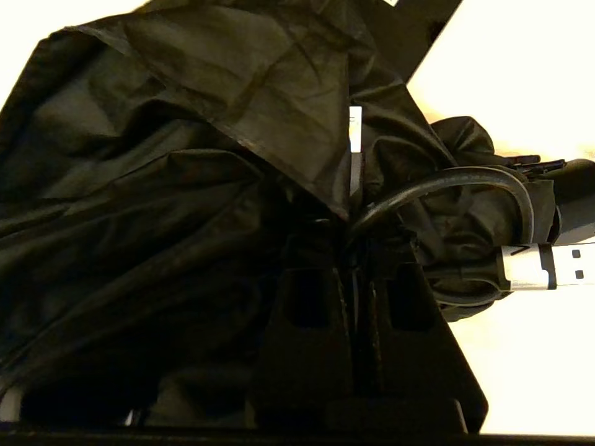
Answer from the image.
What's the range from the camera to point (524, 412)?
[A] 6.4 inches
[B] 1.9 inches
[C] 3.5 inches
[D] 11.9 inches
A

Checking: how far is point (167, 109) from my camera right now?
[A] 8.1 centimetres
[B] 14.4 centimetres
B

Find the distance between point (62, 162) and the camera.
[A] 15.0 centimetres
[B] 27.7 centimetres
A

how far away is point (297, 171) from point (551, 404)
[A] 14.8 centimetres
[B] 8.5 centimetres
A

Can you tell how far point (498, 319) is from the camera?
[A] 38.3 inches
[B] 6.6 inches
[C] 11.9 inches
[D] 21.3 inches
B

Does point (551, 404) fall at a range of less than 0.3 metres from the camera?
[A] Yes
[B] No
A

